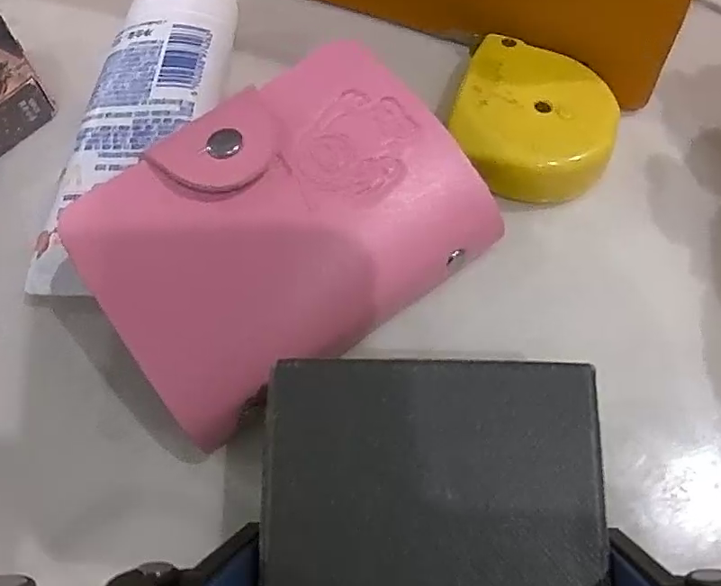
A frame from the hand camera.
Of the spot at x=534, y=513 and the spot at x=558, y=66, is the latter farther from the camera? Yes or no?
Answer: Yes
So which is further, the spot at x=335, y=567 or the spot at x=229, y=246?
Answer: spot at x=229, y=246
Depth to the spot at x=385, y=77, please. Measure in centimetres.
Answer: 18.3
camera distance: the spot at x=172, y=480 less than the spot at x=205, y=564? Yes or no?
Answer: No
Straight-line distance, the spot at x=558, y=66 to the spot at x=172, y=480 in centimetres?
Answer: 16.5
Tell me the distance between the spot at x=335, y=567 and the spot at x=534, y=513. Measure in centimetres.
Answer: 3.7
